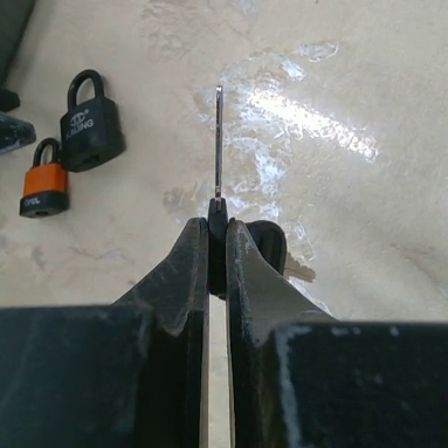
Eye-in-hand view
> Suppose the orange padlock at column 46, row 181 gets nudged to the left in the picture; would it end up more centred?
No
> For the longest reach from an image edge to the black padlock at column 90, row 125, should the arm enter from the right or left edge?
Right
